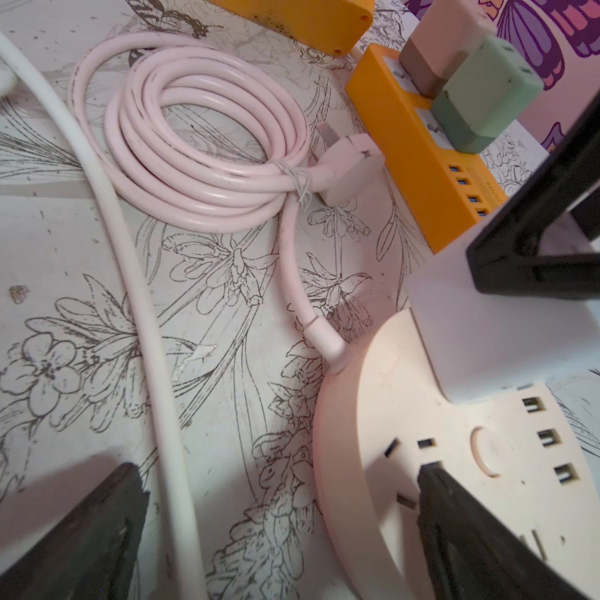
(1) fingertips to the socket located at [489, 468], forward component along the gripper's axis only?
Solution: 0.8 centimeters
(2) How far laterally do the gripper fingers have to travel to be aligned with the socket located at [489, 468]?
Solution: 6.4 centimeters to the right
